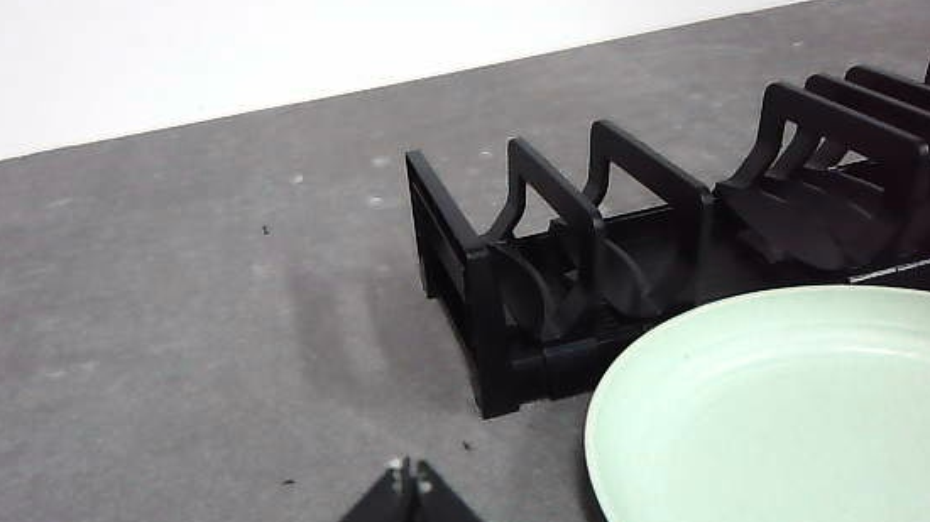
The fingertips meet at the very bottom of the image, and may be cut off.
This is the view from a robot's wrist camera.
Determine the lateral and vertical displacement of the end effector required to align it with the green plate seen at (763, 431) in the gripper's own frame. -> Move 13.4 cm to the right and 6.8 cm down.
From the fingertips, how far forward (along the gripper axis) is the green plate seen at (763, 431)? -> About 15.8 cm, forward only.
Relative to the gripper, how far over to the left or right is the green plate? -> Around 13.4 cm to the right.
